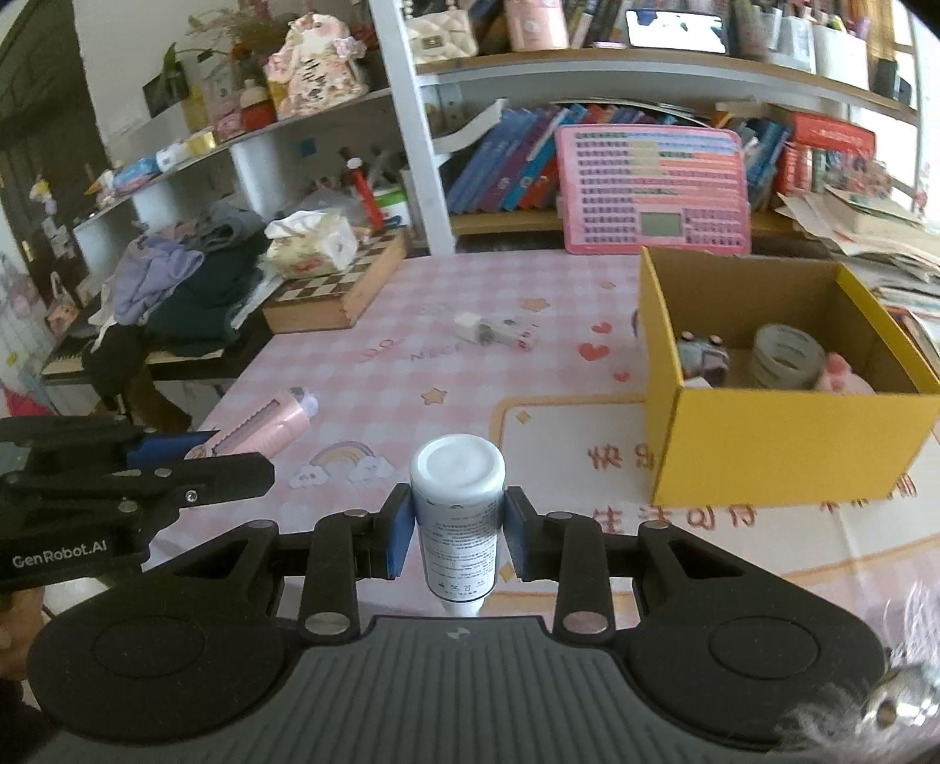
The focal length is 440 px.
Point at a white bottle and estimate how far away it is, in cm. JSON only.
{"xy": [459, 512], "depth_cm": 12.0}
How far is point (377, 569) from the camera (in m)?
0.098
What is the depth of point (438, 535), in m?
0.126
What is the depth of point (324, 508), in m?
0.363
